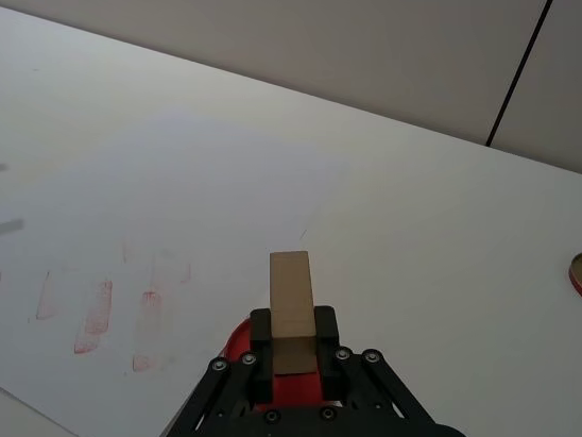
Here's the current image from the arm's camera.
<question>The spot at pixel (386, 346) to the spot at pixel (39, 144), how far? (in inches) Number only.</question>
<answer>13.5</answer>
<question>Which is further off, the spot at pixel (148, 256) or the spot at pixel (192, 93)?</question>
<answer>spot at pixel (192, 93)</answer>
<question>the spot at pixel (386, 346) vs the spot at pixel (339, 141), which is further away</question>
<answer>spot at pixel (339, 141)</answer>
<question>Report the depth value at the spot at pixel (313, 118). (in inches) Number only.</question>
<answer>18.2</answer>
<question>What distance is the spot at pixel (39, 144) from the camera at? (in inches) Number only.</question>
<answer>14.7</answer>
<question>At what distance from the camera does the spot at pixel (451, 5) appear? (in inches) Number only.</question>
<answer>15.7</answer>
